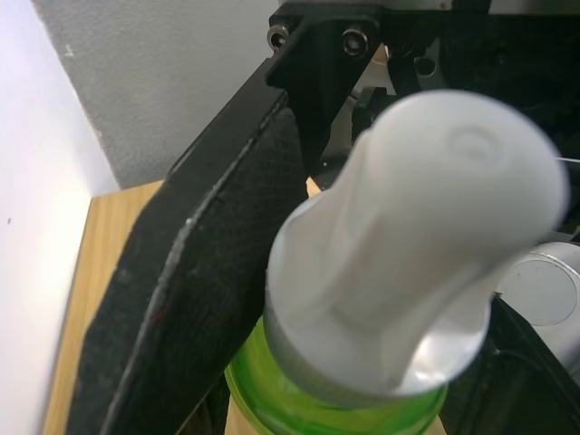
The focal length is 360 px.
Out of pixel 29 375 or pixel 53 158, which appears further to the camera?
pixel 53 158

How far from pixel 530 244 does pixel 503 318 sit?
0.024 m

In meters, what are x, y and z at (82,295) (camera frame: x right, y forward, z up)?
(-0.200, 0.344, -0.076)

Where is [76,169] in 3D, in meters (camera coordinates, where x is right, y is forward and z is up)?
(-0.281, 0.473, 0.062)

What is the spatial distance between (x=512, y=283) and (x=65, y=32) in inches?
24.96

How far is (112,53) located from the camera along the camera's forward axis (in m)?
0.542

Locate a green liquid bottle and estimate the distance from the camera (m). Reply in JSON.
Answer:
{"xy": [363, 399], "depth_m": 0.052}

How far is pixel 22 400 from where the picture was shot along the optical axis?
0.814ft

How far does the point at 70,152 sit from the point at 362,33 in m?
0.497

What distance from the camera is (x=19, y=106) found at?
36.5 centimetres

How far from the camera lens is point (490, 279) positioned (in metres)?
0.049

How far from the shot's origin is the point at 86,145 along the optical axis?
54.2 centimetres

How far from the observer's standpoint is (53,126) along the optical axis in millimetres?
437

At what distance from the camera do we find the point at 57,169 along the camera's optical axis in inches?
16.33

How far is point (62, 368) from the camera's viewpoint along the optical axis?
0.281 meters

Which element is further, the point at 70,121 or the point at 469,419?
the point at 70,121

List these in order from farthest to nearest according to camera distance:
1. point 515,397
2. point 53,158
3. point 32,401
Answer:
1. point 53,158
2. point 32,401
3. point 515,397

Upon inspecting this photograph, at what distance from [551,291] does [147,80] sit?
0.604 metres
